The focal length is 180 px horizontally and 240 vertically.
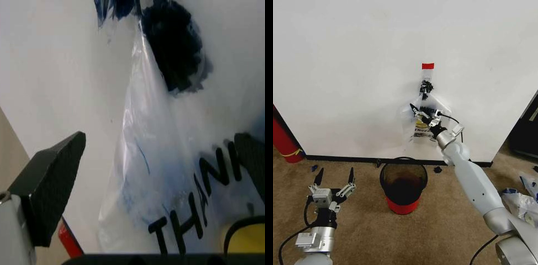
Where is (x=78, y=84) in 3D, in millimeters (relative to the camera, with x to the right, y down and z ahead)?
(-71, -48, 240)

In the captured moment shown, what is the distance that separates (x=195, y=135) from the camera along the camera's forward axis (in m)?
0.12

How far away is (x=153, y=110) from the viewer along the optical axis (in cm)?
12.0

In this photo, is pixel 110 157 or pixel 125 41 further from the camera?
pixel 110 157

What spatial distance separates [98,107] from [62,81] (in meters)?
0.08

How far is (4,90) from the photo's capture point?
569 millimetres

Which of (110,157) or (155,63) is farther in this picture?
(110,157)

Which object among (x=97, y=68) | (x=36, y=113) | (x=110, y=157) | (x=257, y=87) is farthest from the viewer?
(x=36, y=113)

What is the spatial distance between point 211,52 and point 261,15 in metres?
0.03

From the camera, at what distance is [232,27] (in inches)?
3.35

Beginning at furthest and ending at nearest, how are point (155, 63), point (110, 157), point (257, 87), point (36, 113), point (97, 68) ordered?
point (36, 113) → point (110, 157) → point (97, 68) → point (155, 63) → point (257, 87)

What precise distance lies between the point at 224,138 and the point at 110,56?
0.389 ft

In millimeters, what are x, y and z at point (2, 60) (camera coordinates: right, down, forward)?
(-317, -131, 449)

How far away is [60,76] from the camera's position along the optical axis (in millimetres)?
268

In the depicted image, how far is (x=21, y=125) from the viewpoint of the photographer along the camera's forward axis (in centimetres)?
59.5

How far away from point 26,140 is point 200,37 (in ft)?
2.21

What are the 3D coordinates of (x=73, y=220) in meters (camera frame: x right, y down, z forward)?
(-0.200, 0.226, 0.618)

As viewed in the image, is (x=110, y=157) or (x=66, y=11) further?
(x=110, y=157)

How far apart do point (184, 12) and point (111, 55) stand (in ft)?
0.29

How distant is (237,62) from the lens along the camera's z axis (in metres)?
0.09

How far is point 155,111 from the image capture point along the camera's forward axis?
12.0cm

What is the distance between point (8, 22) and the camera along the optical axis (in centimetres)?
32.5

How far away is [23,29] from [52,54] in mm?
85
